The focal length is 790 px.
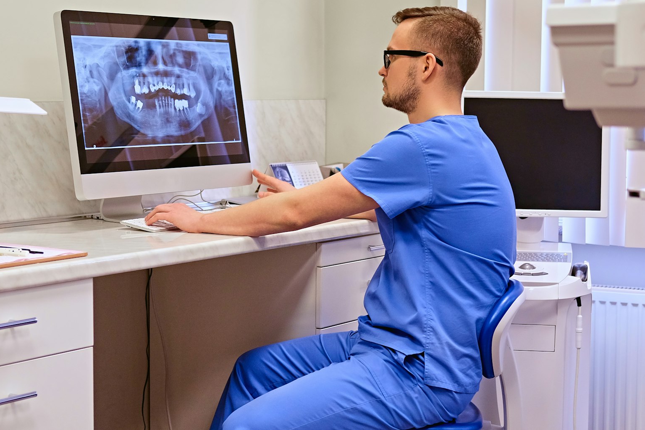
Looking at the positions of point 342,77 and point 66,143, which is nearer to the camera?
point 66,143

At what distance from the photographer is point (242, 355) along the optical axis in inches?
76.0

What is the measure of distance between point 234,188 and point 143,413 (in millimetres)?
757

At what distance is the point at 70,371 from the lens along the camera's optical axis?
4.88ft

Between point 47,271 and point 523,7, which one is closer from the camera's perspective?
point 47,271

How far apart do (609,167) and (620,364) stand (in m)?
0.63

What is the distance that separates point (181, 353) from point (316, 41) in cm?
131

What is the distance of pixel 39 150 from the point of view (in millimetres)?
2047

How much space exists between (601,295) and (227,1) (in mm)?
1527

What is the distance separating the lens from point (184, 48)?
212 centimetres

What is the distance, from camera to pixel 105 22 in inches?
76.7

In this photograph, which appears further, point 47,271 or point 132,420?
point 132,420

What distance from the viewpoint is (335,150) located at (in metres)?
2.98

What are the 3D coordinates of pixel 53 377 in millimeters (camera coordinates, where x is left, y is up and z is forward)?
(496, -300, 1460)

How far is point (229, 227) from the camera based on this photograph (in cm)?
180

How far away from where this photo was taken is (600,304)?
247 cm

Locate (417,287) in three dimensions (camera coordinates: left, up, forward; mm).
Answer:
(-199, -153, 1651)

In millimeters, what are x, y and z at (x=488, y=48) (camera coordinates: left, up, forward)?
(-548, 548, 2587)

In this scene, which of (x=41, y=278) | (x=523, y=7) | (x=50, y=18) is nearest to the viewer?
(x=41, y=278)

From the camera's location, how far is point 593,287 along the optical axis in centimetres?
254

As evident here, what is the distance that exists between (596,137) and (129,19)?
1.32 metres

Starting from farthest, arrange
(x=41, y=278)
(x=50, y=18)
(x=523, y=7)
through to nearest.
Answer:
(x=523, y=7) > (x=50, y=18) > (x=41, y=278)

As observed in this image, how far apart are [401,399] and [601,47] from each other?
3.13ft
